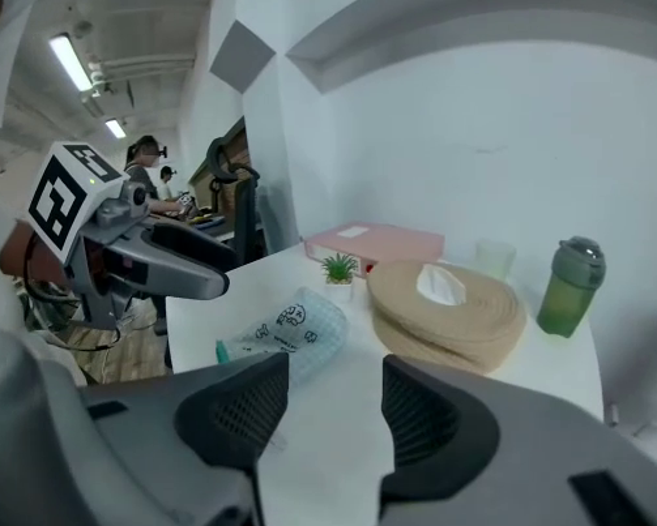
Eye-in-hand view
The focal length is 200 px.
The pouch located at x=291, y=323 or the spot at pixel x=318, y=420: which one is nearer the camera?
The spot at pixel x=318, y=420, I think.

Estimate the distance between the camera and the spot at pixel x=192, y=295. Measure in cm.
Estimated at 15.1cm.

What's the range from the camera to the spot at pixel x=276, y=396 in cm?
Close to 9.0cm.

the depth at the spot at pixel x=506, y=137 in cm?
About 29.8cm from the camera.

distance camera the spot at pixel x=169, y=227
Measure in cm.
Somewhere near 17.2cm.

